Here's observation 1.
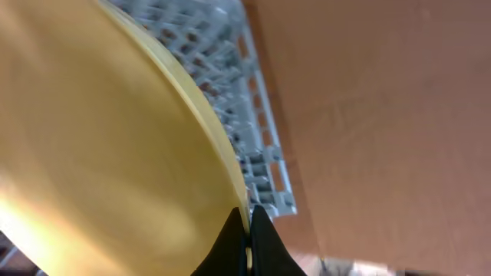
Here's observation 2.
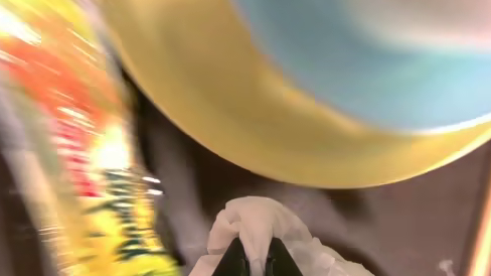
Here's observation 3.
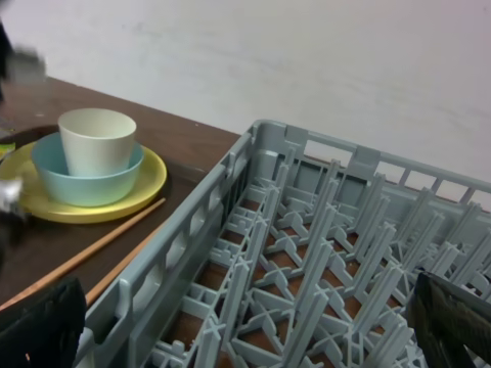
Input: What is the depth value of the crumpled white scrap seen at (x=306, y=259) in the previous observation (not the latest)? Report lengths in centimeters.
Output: Approximately 11.2 centimeters
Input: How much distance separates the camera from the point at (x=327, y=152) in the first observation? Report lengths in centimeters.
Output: Approximately 63.9 centimeters
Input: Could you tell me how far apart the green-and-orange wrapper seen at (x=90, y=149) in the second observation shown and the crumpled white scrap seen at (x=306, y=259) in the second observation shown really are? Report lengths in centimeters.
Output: Approximately 8.8 centimeters
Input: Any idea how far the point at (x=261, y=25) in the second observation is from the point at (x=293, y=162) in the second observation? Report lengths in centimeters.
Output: Approximately 5.4 centimeters
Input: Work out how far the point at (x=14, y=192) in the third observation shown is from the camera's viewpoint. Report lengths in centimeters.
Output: Approximately 29.0 centimeters
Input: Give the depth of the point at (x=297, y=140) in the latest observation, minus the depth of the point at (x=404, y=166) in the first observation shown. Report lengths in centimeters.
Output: -8.1 centimeters
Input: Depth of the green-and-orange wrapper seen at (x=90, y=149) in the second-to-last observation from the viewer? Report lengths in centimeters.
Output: Approximately 12.3 centimeters
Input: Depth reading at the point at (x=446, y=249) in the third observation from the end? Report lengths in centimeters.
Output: Approximately 49.1 centimeters
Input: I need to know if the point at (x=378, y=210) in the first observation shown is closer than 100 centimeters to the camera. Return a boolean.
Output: True
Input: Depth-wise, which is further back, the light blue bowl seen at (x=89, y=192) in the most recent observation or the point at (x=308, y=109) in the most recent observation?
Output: The point at (x=308, y=109) in the most recent observation
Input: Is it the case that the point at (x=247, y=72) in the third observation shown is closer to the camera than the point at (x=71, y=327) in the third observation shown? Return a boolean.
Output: False
